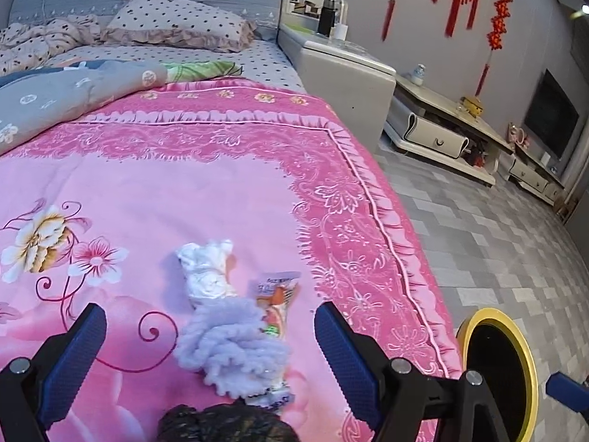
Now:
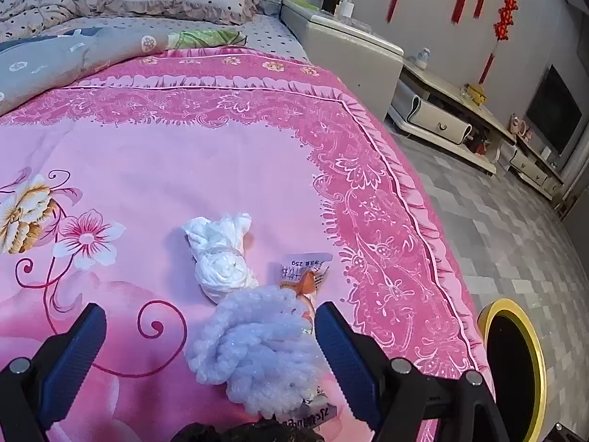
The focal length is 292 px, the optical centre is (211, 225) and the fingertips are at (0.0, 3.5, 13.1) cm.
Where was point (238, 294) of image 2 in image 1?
[210, 302]
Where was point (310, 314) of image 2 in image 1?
[277, 321]
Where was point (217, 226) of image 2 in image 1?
[203, 251]
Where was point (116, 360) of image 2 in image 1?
[119, 358]
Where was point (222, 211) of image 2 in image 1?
[209, 238]
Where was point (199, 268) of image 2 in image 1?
[188, 285]
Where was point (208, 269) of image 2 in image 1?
[195, 285]
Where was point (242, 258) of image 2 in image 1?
[223, 277]
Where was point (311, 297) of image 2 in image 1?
[279, 307]
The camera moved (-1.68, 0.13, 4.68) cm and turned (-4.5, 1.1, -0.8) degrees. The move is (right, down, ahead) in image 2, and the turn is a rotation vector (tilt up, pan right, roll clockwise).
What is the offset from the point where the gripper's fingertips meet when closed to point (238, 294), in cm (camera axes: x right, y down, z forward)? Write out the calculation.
Same point in image 1: (210, 302)
Lens distortion: small
Without the rotation = (210, 302) rotated by (4.5, -1.1, 0.8) degrees = (204, 278)
Shift in x = 204 − 238 = -34 px
Pixels from centre = 204 − 211 = -7 px
Depth = (focal length × move right − pixels from centre × move ahead) ÷ shift = (292 × (-1.68) − (-7) × 4.68) ÷ (-34) = (-490.56 − (-32.76)) ÷ (-34) = -457.8 ÷ (-34) = 13.5 cm
Right of the camera = (x − centre x) × depth ÷ focal length = (238 − 211) × 13.5 ÷ 292 = 1.2 cm
Down from the camera = (y − centre y) × depth ÷ focal length = (294 − 225) × 13.5 ÷ 292 = 3.2 cm
Offset = (right, down, depth) − fingertips = (1.2, 3.2, 13.5) − (0.0, 3.5, 13.1) = (1.2, -0.3, 0.4) cm
Would closing now pinch that exact spot? yes
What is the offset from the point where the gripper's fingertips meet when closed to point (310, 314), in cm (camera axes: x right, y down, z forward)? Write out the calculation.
Same point in image 1: (277, 321)
Lens distortion: too large to triangulate
Estimated depth ≈ 17.2 cm
Right of the camera ≈ 6.3 cm
Down from the camera ≈ 5.6 cm
Offset = (right, down, depth) − fingertips = (6.3, 5.6, 17.2) − (0.0, 3.5, 13.1) = (6.3, 2.1, 4.1) cm
Would closing now pinch that exact spot? no
